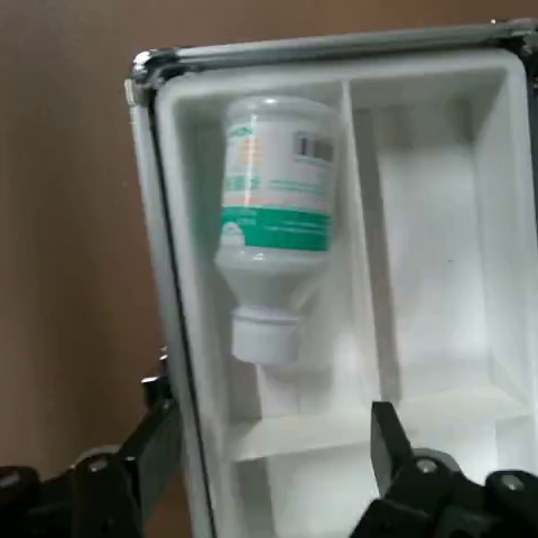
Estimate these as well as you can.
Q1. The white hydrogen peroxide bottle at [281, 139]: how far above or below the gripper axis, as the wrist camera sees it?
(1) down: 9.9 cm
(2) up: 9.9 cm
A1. (2)

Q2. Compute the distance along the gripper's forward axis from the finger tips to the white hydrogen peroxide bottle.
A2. 1.3 cm

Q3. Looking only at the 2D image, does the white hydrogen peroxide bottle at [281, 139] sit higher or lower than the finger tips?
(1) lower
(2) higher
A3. (2)

